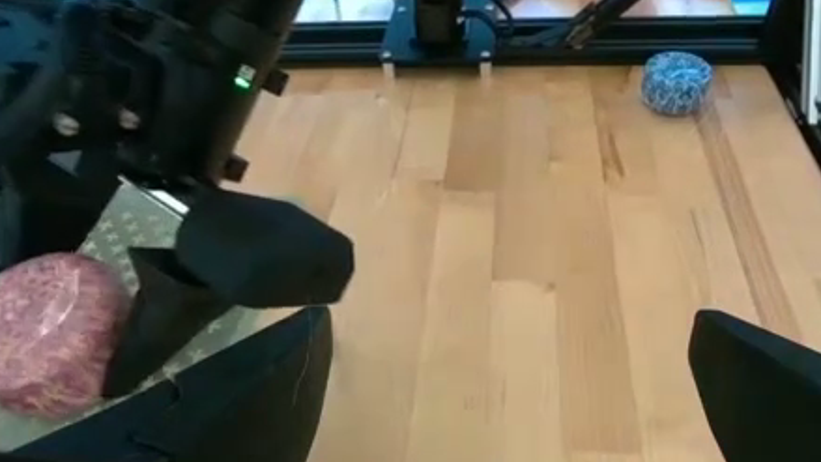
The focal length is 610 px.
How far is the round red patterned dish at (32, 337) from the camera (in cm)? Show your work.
Real span ≈ 6.1 cm
Opposite edges: (11, 410), (60, 255)
Apparent span = √((60 − 11)² + (410 − 255)²) = 163 px
Distance = focal length × real span ÷ apparent span = 610 × 6.1 ÷ 163 = 22.8 cm
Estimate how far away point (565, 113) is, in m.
0.613
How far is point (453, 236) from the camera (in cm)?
50.0
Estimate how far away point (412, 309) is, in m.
0.449
